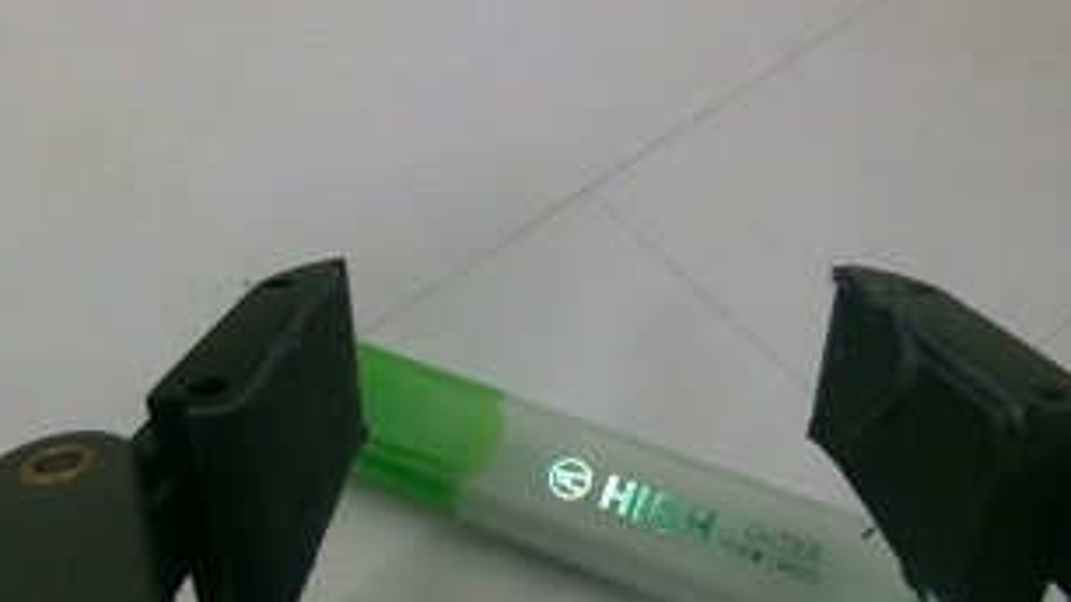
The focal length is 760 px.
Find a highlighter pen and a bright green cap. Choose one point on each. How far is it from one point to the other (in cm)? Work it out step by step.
Highlighter pen: pixel (736, 551), depth ~ 12.2 cm
Bright green cap: pixel (432, 414), depth ~ 13.5 cm
Difference across the image ~ 5.5 cm
Depth difference = 13.5 - 12.2 = 1.3 cm
Total distance = sqrt(difference across the image**2 + depth difference**2) = sqrt(5.5**2 + 1.3**2) = 5.7 cm
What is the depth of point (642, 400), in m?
0.152
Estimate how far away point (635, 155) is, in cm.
18.3
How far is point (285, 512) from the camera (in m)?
0.086
